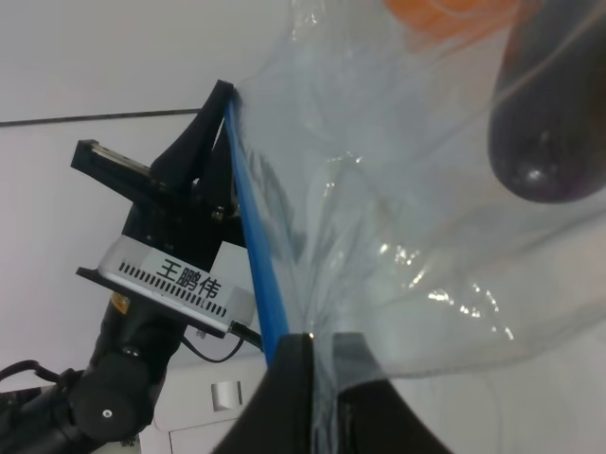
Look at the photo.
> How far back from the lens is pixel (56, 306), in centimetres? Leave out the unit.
73.7
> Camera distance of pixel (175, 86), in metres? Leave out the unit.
0.661
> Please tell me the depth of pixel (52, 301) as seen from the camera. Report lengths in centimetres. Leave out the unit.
73.4
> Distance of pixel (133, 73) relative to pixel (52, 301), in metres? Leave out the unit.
0.306
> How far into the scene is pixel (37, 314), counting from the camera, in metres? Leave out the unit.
0.736
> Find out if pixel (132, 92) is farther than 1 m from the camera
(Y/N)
N
